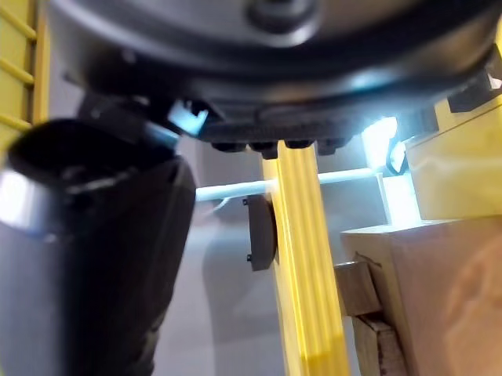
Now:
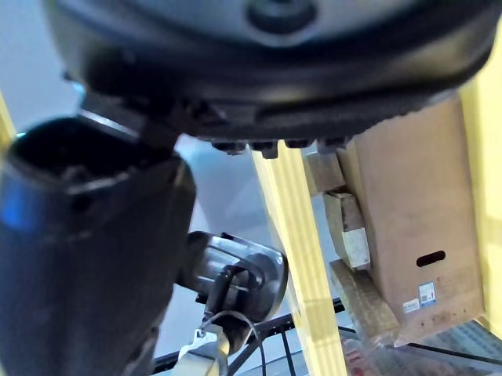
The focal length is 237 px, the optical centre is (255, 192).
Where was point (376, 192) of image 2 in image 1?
[421, 326]
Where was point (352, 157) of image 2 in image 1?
[389, 278]
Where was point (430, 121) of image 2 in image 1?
[478, 245]
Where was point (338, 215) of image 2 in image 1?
[373, 352]
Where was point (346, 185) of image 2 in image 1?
[382, 311]
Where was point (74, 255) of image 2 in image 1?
on the gripper
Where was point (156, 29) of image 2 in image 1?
on the gripper
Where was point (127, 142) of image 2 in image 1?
on the gripper
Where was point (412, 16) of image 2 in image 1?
on the gripper
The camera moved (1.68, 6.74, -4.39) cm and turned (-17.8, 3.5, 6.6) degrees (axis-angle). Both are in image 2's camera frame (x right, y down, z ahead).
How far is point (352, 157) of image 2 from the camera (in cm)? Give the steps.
Same point in image 1: (389, 278)
Lens distortion: small
Corrected for the turn = (389, 278) rotated by (17.8, -3.5, -6.6) degrees = (369, 186)
Parallax in y = 186 − 157 = 29 px
Pixels from centre = 186 − 192 = -6 px
Depth = (focal length × move down − pixels from centre × move ahead) ÷ parallax = (237 × 6.74 − (-6) × (-4.39)) ÷ 29 = (1597.38 − 26.34) ÷ 29 = 1571.04 ÷ 29 = 54.2 cm
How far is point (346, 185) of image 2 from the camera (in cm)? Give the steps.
Same point in image 1: (382, 311)
Lens distortion: small
Corrected for the turn = (382, 311) rotated by (17.8, -3.5, -6.6) degrees = (361, 215)
Parallax in y = 215 − 185 = 30 px
Pixels from centre = 215 − 192 = 23 px
Depth = (focal length × move down − pixels from centre × move ahead) ÷ parallax = (237 × 6.74 − 23 × (-4.39)) ÷ 30 = (1597.38 − (-100.97)) ÷ 30 = 1698.35 ÷ 30 = 56.6 cm
